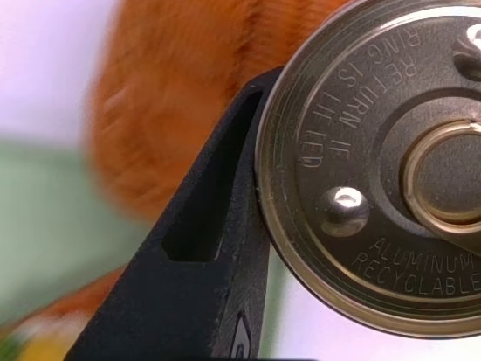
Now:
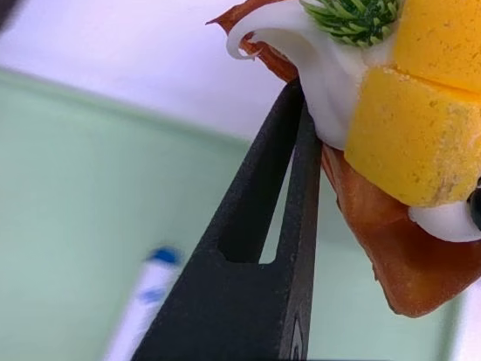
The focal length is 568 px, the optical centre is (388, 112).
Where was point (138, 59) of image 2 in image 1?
out of view
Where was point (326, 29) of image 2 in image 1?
moved
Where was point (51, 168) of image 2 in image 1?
out of view
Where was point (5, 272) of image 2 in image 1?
out of view
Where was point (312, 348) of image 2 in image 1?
out of view
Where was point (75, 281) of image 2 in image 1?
out of view
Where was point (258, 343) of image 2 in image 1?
on the gripper
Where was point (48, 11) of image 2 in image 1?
out of view
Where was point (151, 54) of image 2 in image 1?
out of view
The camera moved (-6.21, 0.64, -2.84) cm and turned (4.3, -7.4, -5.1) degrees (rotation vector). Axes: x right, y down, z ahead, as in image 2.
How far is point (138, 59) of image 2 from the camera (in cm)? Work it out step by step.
In image 1: out of view, so can't triangulate
Estimated depth ≈ 34.6 cm
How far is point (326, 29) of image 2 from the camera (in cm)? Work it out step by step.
In image 1: it moved, so can't triangulate
Estimated depth ≈ 10.8 cm
